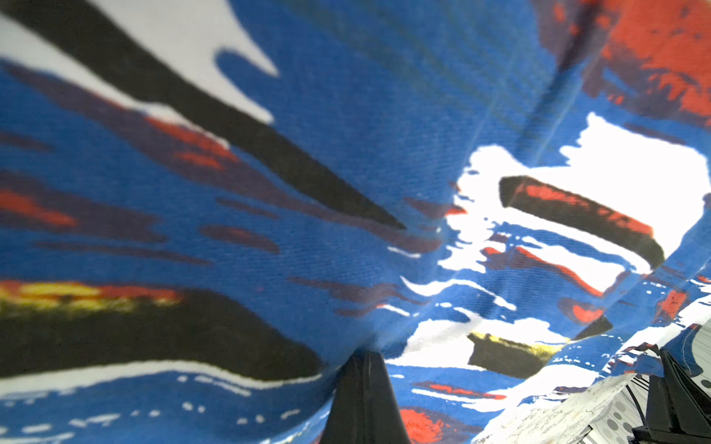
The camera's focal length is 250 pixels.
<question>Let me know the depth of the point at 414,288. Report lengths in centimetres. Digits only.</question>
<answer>8.7</answer>
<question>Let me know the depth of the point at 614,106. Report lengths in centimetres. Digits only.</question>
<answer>7.2</answer>
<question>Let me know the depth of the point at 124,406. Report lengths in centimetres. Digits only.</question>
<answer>6.7</answer>
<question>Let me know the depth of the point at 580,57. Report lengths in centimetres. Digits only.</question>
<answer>6.0</answer>
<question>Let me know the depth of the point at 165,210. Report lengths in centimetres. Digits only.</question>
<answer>5.2</answer>
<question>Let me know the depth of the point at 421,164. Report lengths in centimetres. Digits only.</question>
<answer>6.3</answer>
